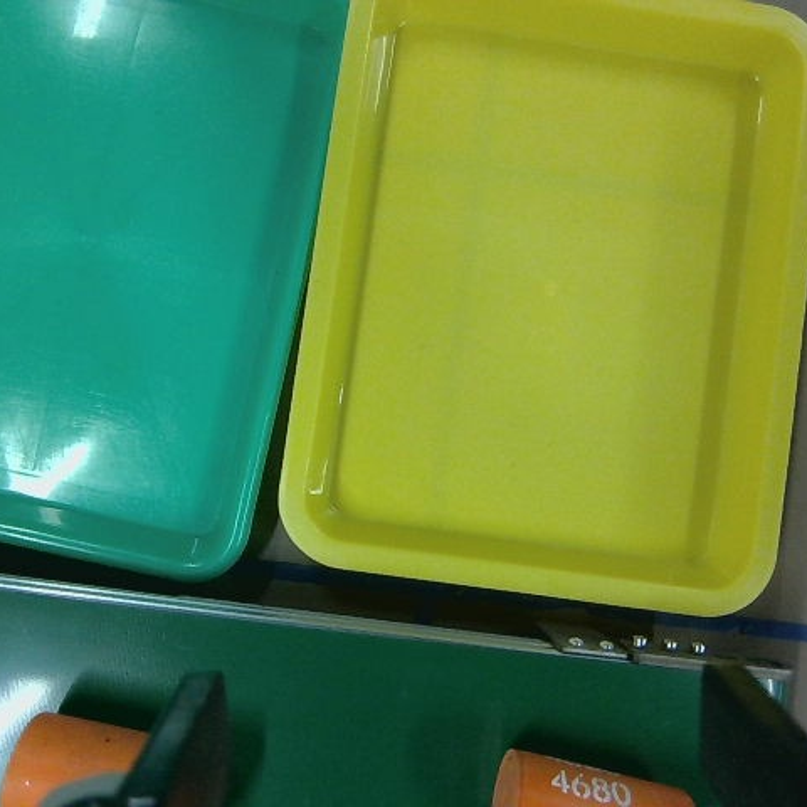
Say the move that gets the fingers lined up with the orange cylinder at (533, 780). -> 46 mm to the right, then 128 mm down
How far forward along the approach axis does the green tray at (91, 172) sit relative to the gripper's fingertips? -> 296 mm
From the wrist camera view, is the green tray at (91, 172) on the gripper's left side? -> yes
Looking down the gripper's axis, how far ahead of the tips is the orange cylinder at (533, 780)? -> 171 mm
